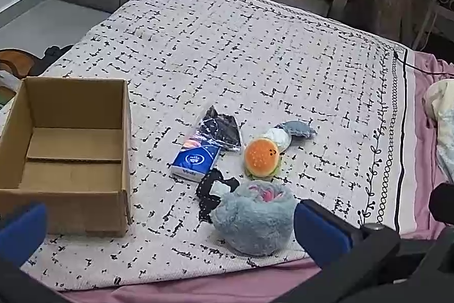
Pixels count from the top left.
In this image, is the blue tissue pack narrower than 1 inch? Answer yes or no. no
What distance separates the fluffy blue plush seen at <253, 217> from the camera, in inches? approx. 15.4 inches
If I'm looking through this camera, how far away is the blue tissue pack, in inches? approx. 20.2 inches
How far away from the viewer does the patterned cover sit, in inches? approx. 29.6 inches
